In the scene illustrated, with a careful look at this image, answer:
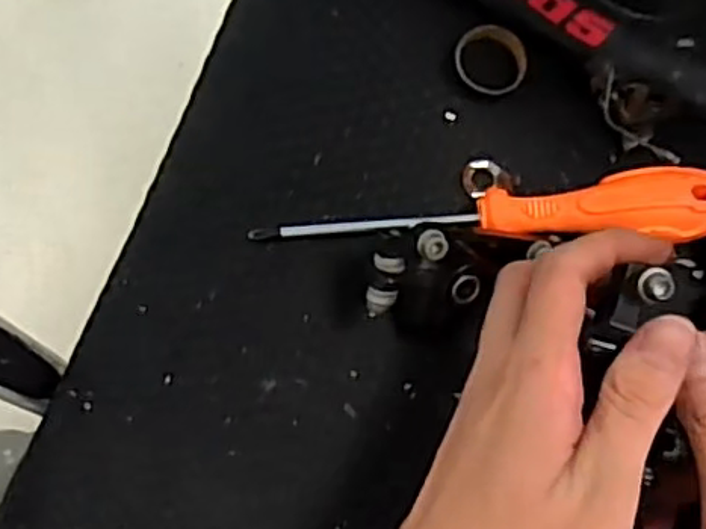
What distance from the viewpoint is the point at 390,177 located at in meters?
0.376

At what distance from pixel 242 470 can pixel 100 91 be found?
624 millimetres

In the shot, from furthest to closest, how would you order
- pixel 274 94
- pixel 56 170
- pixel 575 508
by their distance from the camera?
pixel 56 170
pixel 274 94
pixel 575 508

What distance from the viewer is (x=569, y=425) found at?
25.7cm

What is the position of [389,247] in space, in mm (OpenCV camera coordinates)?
(14, -7, 324)

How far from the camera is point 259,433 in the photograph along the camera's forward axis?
35.5 centimetres

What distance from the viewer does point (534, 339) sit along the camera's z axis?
0.890ft

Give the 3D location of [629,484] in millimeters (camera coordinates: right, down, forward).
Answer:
(82, 65, 252)

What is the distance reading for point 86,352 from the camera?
37.2 cm

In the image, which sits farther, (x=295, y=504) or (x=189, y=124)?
(x=189, y=124)

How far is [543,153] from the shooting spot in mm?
380

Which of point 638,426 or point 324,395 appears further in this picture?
point 324,395

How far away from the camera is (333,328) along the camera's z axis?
36.3 cm

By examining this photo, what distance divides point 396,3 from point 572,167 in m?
0.109

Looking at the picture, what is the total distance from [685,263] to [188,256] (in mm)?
216

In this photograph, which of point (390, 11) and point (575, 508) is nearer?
point (575, 508)

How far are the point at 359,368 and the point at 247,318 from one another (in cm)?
5.2

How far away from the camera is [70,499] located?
35.5 cm

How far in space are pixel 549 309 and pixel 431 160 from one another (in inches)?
4.89

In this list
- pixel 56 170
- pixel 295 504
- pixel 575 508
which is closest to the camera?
pixel 575 508

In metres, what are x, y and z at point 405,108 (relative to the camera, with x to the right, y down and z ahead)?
(0.024, -0.070, 0.383)

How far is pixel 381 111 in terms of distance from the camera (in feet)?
1.256

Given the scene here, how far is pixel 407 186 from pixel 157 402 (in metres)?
0.141
